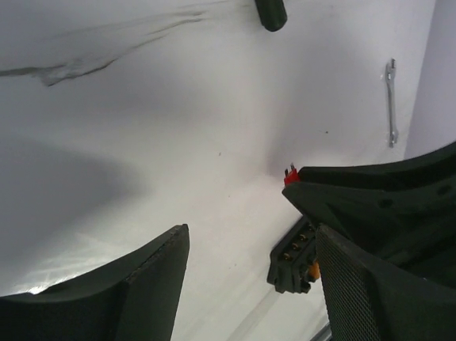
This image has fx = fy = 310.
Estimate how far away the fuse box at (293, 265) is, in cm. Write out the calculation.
Actual size ~ 6.3 cm
Edge pixels: (293, 225), (293, 292)
Size in the image = 292 - 225 = 67 px
Depth = focal length * actual size / size in the image = 310 * 6.3 / 67 = 29.1 cm
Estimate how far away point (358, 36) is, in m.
0.36
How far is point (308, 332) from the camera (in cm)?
41.6
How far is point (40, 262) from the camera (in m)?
0.13
